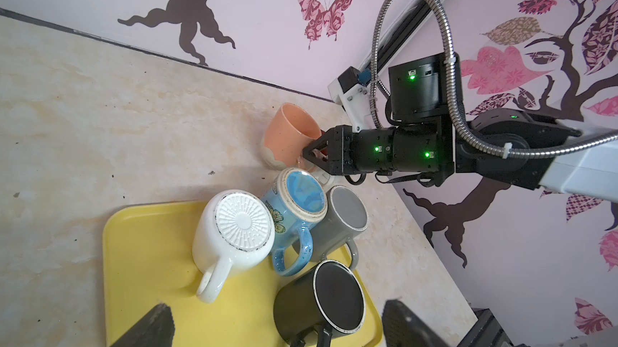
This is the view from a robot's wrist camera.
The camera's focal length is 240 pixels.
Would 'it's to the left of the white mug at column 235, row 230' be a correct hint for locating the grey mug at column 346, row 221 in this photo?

no

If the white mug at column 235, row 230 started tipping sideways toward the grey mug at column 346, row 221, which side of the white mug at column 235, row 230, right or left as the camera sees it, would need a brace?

right

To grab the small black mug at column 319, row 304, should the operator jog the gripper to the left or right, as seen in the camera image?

right

